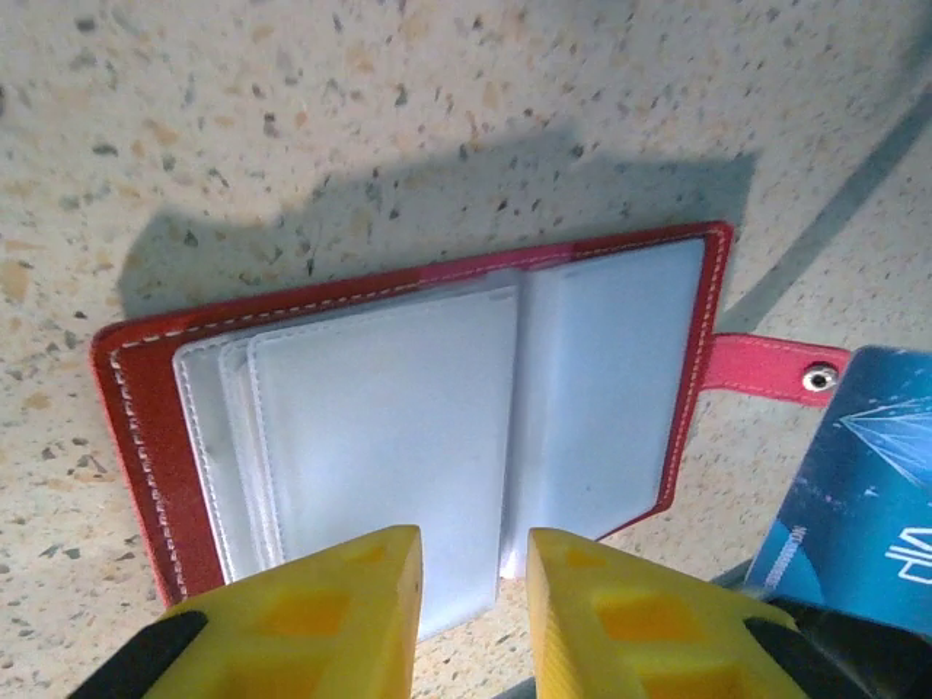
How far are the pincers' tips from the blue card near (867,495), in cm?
9.5 cm.
